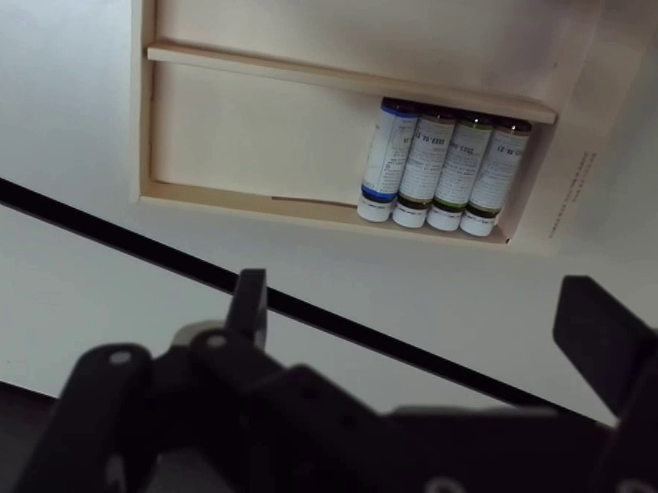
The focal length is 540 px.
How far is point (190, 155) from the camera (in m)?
0.348
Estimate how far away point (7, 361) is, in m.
0.420
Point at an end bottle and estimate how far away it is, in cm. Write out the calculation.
Position in the image: (388, 154)
Edge pixels: (371, 221), (402, 101)
Apparent span = √((402 − 371)² + (221 − 101)²) = 124 px
Physical span ≈ 8.0 cm
Distance from the camera = focal length × physical span ÷ apparent span = 540 × 8.0 ÷ 124 = 34.8 cm
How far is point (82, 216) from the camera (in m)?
0.370
